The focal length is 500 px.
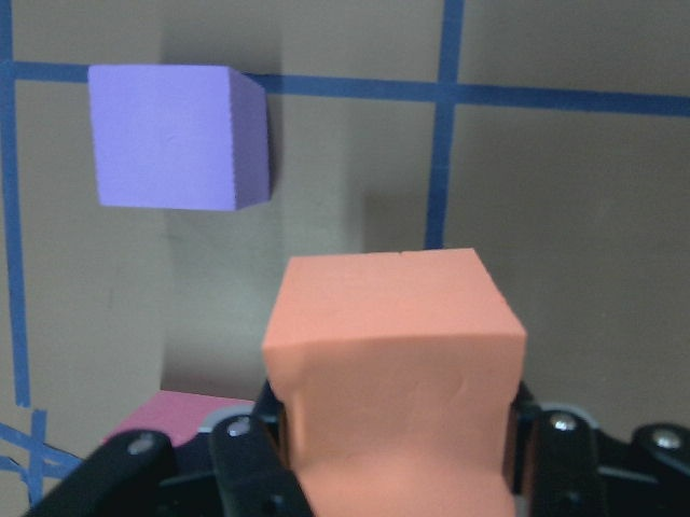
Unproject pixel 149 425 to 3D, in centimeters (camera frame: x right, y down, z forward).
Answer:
(-10.3, 8.6, 25.4)

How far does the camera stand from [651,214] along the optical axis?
252 millimetres

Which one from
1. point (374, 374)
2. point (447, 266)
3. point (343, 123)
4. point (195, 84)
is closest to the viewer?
point (374, 374)

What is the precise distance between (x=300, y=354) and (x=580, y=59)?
211 mm

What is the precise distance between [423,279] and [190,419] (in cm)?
17.3

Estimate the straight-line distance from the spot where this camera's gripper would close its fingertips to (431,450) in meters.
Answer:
0.033

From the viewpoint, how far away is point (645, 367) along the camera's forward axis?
265 mm

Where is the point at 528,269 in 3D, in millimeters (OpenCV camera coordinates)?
(91, 7, 262)

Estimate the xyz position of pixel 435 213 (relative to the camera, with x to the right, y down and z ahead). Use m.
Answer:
(0.042, -0.022, 0.262)

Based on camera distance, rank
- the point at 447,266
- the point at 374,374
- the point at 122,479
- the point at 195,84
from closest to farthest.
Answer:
the point at 122,479 < the point at 374,374 < the point at 447,266 < the point at 195,84

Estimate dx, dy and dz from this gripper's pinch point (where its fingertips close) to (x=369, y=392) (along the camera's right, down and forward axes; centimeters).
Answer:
(-0.8, -0.5, -3.5)

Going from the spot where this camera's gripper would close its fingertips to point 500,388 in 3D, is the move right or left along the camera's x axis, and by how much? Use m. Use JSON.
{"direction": "right", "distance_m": 0.024}

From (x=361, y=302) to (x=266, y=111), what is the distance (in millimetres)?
158

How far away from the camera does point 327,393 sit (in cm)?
12.4

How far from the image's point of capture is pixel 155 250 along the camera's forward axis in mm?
281

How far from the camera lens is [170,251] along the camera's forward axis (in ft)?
0.917

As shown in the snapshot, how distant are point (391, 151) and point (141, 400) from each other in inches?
8.03

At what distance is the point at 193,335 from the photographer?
287 millimetres

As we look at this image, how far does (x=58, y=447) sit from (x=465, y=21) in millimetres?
337

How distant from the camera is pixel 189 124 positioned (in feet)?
0.672

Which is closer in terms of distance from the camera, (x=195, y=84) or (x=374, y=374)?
(x=374, y=374)

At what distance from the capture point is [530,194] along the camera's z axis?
0.256m

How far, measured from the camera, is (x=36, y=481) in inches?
12.36

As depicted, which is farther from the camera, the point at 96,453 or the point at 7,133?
the point at 7,133

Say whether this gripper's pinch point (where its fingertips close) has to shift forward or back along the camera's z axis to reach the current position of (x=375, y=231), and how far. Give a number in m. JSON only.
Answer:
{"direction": "forward", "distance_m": 0.108}

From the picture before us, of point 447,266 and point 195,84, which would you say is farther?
point 195,84

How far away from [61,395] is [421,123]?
0.262 meters
